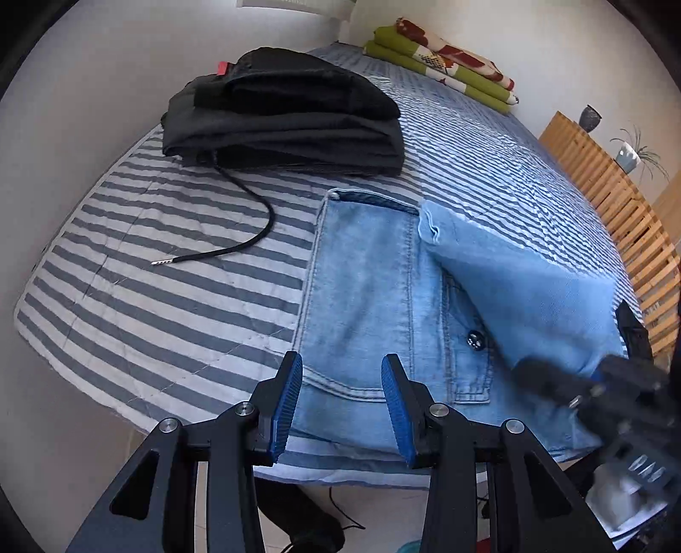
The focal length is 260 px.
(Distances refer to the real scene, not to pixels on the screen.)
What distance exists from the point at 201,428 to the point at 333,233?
178mm

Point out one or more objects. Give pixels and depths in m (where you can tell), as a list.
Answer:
- dark vase (590,118)
- bed (149,306): 0.165 m
- light-blue jeans (370,306): 0.191 m
- dark button (475,340): 0.185 m
- black drawstring (243,246): 0.209 m
- potted plant (632,155)

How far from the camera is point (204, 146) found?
0.220 metres

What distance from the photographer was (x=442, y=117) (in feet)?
1.753

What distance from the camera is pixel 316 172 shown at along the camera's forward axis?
281mm

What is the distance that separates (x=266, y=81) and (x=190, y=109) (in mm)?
89

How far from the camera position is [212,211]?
0.734 ft

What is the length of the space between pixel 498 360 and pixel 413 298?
91mm

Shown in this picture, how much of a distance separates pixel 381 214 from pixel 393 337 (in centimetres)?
11.7

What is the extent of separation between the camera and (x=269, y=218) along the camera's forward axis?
23.1cm

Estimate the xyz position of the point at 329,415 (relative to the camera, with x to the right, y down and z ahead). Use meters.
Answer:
(-0.007, 0.078, 0.146)

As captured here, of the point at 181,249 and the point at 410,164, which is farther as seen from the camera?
the point at 410,164

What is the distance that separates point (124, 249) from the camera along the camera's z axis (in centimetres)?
18.4

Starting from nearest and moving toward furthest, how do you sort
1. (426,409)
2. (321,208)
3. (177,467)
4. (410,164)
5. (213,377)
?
1. (177,467)
2. (426,409)
3. (213,377)
4. (321,208)
5. (410,164)

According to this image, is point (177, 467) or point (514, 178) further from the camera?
point (514, 178)

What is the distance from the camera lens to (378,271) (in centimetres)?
20.8

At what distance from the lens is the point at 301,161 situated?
0.881 feet

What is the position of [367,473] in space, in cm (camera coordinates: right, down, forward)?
(1.7, 11.9, 13.6)
